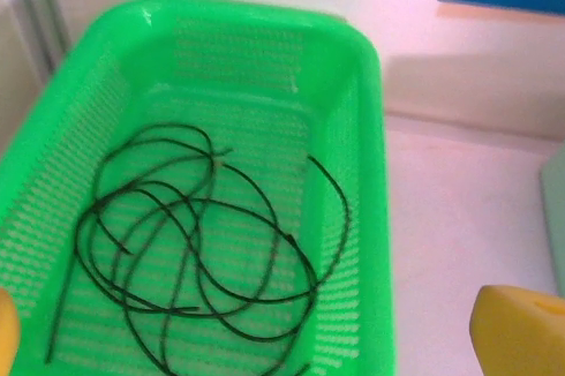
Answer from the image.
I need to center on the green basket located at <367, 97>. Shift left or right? Right.
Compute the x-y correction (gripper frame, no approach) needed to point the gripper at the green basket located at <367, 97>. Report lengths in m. 0.105 metres right, 0.055 metres down.
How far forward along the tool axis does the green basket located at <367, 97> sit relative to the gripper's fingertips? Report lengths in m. 0.282 metres.
